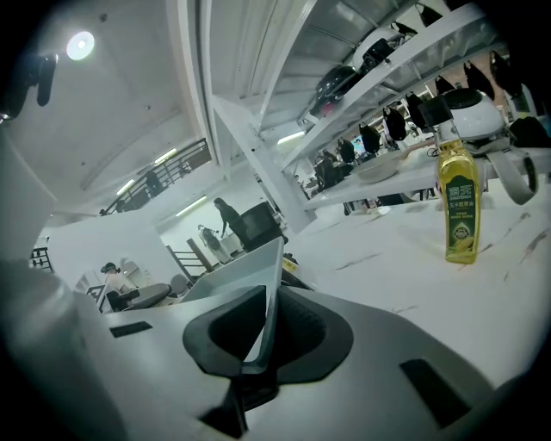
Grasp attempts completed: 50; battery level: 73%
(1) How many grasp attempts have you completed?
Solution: I have completed 50 grasp attempts.
(2) Determine whether the spot at (250, 270) or the spot at pixel (298, 209) is closer to the camera.
Solution: the spot at (250, 270)
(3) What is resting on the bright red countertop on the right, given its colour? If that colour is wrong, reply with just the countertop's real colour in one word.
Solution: White
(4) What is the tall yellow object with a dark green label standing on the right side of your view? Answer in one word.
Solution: Bottle
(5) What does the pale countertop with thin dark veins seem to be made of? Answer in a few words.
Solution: Marble or marble-look stone
(6) How far does the spot at pixel (349, 287) lie from the point of view of this shot?
Solution: approximately 201 millimeters
(7) If I'm looking through this camera, how far away is the spot at pixel (198, 259)?
Solution: approximately 3322 millimeters
